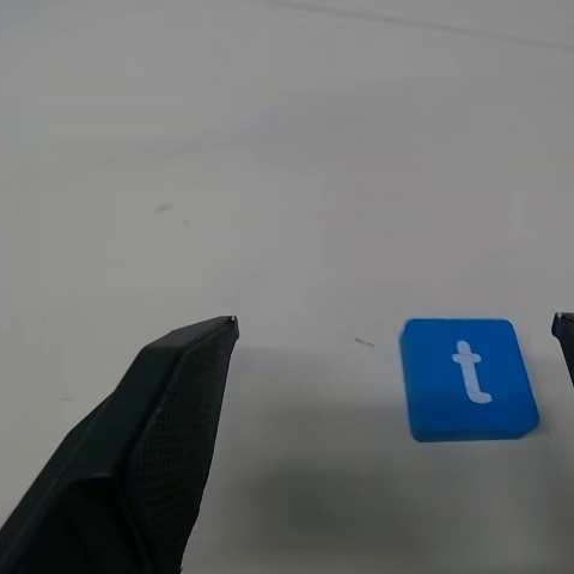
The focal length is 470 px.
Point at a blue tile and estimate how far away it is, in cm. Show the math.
Pixel: (468, 385)
Edge pixels: (405, 381), (527, 377)
Apparent span = sqrt((527 - 405)^2 + (381 - 377)^2) = 122 px
Real span ≈ 3.2 cm
Depth = focal length * real span / apparent span = 470 * 3.2 / 122 = 12.3 cm
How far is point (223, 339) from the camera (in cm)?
9.3
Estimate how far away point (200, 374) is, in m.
0.080
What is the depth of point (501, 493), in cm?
11.2
